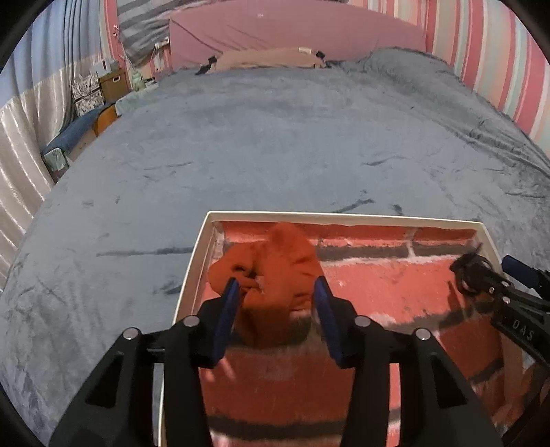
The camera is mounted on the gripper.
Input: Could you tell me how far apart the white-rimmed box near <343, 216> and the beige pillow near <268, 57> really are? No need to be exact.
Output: The distance from the white-rimmed box near <343, 216> to the beige pillow near <268, 57> is 1302 mm.
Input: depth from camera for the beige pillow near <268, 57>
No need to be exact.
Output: The beige pillow near <268, 57> is at a depth of 993 mm.
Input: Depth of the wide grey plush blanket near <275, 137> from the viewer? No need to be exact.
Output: The distance between the lens and the wide grey plush blanket near <275, 137> is 343 mm.
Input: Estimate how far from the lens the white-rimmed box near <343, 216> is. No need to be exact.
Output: The white-rimmed box near <343, 216> is at a depth of 184 mm.
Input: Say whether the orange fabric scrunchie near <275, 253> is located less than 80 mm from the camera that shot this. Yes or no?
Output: No
